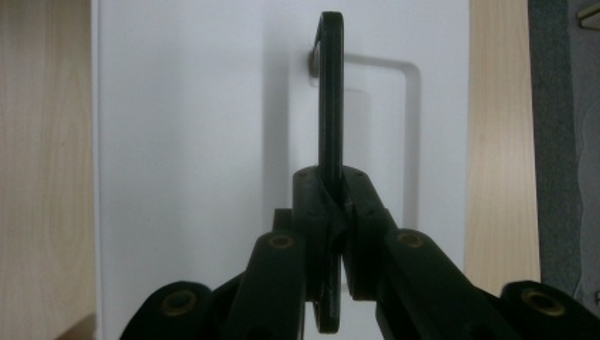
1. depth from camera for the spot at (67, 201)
approximately 10.7 inches
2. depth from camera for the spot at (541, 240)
approximately 48.2 inches
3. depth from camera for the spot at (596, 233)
approximately 51.2 inches
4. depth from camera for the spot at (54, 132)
approximately 10.6 inches
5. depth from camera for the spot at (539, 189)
approximately 48.2 inches
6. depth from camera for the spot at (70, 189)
approximately 10.7 inches
